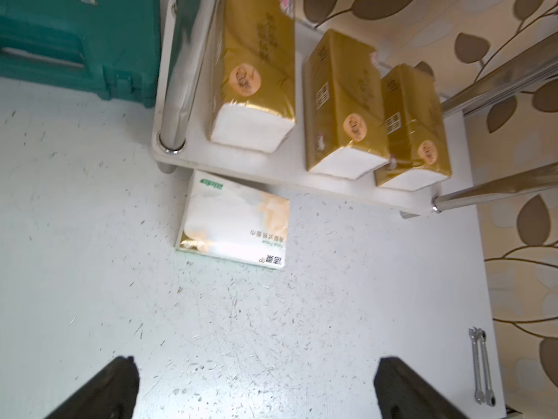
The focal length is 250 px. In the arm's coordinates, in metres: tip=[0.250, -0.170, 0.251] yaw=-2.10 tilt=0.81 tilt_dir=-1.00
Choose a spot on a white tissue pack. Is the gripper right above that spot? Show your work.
White tissue pack: at (234, 225)
Where the gripper would land: (170, 315)
Gap right in the image: about 0.058 m
Gap up in the image: about 0.097 m
Image right, in the arm's axes = (cos(yaw), sin(yaw)) = (cos(-2.10), sin(-2.10)) = (-0.505, -0.863)
Image up, in the arm's axes = (-sin(yaw), cos(yaw)) = (0.863, -0.505)
Move = gap right * image right + gap up * image up = 0.058 * (-0.505, -0.863) + 0.097 * (0.863, -0.505) = (0.054, -0.099) m
Goal = tip + move = (0.250, -0.170) + (0.054, -0.099) = (0.304, -0.269) m
Length of the move = sqrt(0.054^2 + (-0.099)^2) = 0.113 m
Lined up (within 0.02 m)? 0.113 >= 0.02, so no
